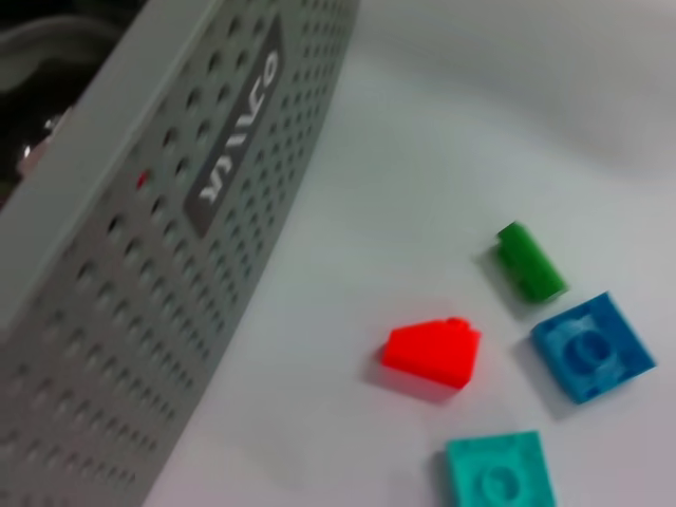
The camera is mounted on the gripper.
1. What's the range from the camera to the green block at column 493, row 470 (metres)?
0.220 m
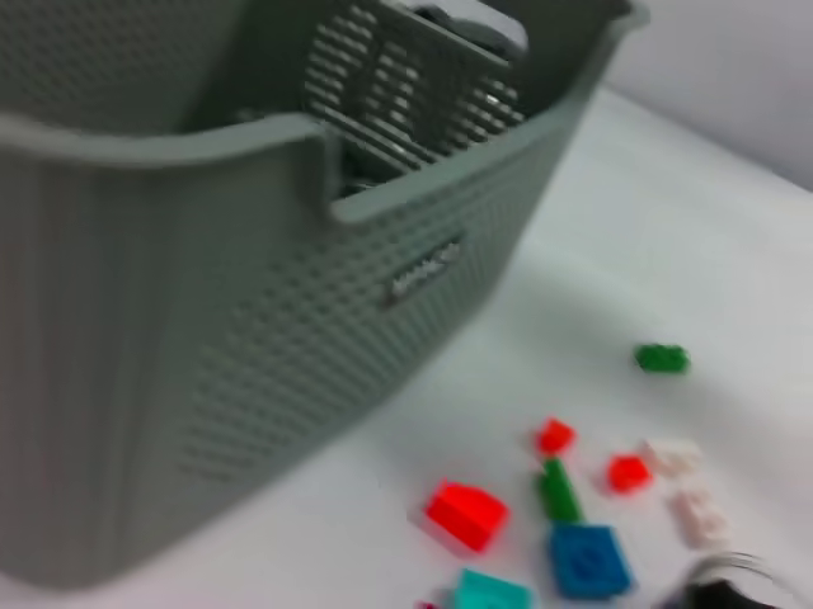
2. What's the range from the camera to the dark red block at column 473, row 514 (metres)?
0.347 m
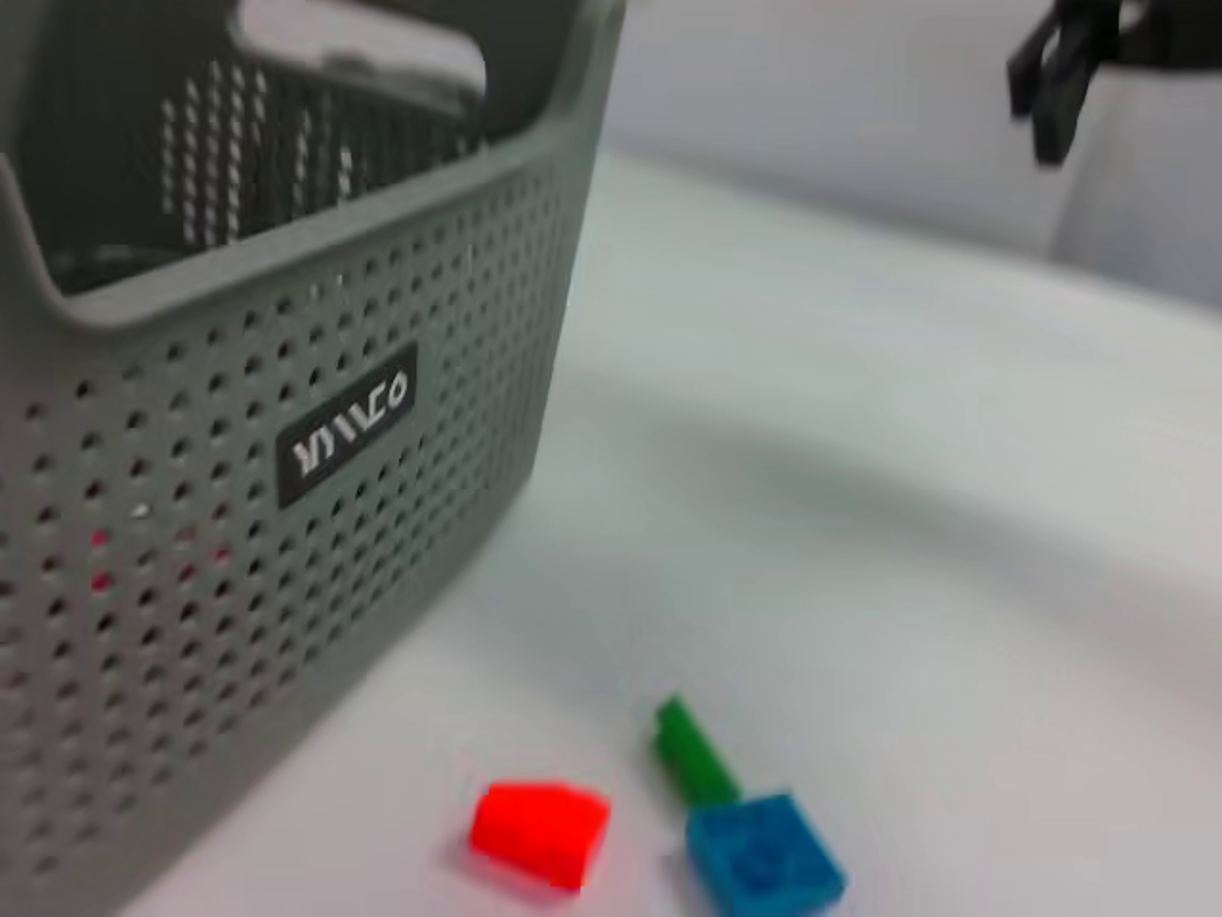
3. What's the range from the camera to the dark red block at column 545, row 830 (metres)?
0.296 m
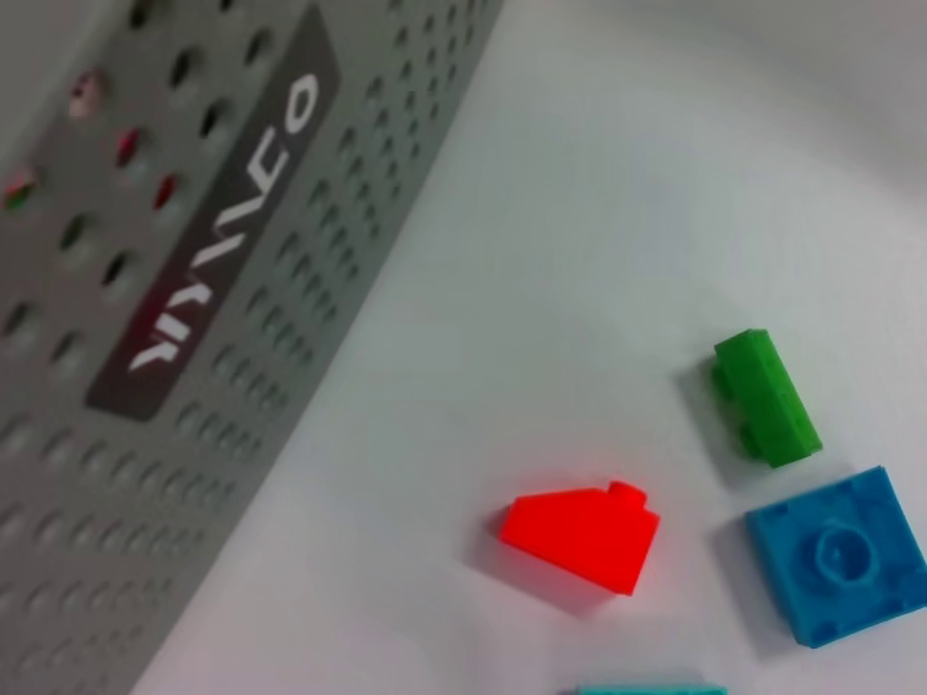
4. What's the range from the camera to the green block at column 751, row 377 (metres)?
0.204 m
